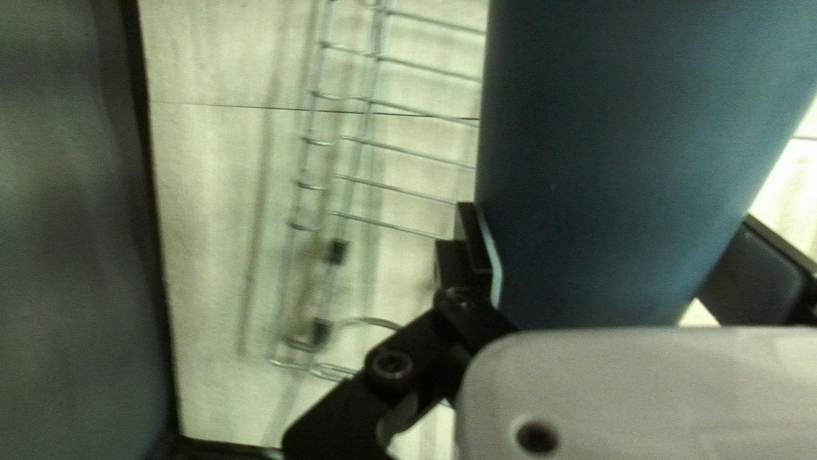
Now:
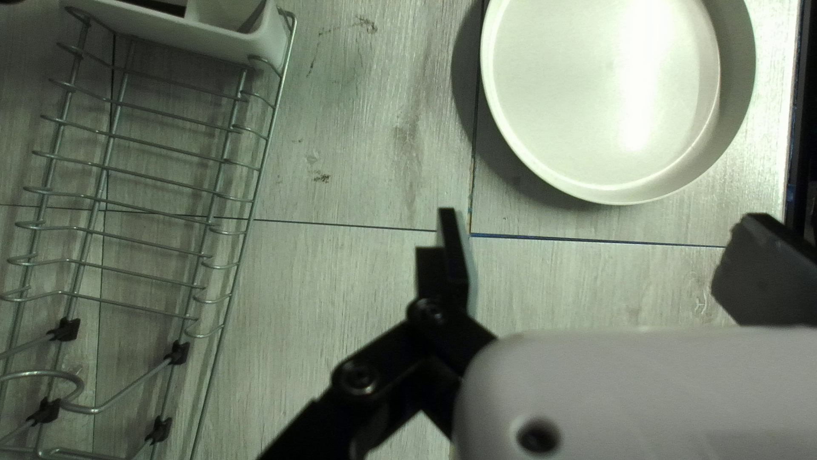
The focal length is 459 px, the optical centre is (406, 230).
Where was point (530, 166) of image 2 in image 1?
out of view
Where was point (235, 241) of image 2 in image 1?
hidden
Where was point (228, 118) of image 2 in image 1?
out of view
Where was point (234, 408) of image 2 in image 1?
hidden
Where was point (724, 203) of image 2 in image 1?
out of view
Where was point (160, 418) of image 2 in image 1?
hidden
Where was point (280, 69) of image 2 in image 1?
out of view
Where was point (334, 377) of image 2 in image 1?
on the gripper
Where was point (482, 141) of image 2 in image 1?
out of view
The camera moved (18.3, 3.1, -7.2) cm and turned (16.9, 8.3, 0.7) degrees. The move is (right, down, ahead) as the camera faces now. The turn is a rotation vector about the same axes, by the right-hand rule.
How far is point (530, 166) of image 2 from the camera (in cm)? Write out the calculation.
In image 1: out of view, so can't triangulate
Depth ≈ 39.1 cm
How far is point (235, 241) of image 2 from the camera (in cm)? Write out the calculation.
In image 1: hidden, so can't triangulate
Depth ≈ 39.3 cm
